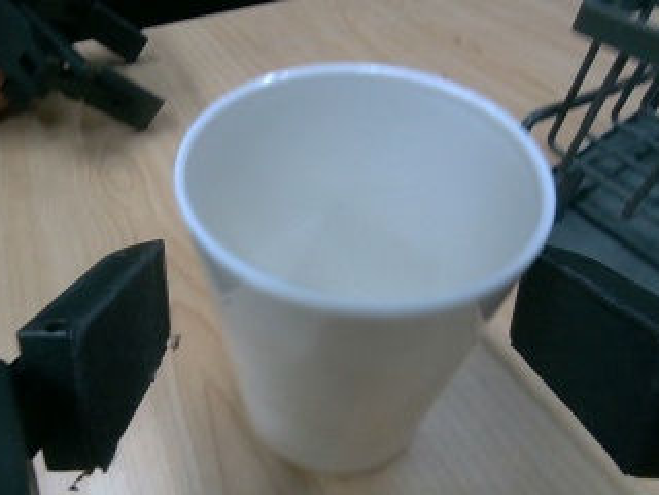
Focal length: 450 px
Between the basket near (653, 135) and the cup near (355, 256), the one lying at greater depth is the basket.
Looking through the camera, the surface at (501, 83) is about 31.5 centimetres away.
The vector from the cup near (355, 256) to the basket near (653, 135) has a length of 15.4 centimetres.
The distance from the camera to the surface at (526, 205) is 8.7 centimetres.
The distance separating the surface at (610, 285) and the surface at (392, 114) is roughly 6.9 centimetres.
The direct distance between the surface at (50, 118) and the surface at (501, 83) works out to 30.0 centimetres.
